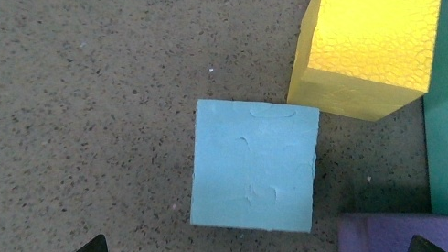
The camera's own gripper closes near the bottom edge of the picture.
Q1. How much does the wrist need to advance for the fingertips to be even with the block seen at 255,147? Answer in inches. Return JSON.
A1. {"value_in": 2.7}

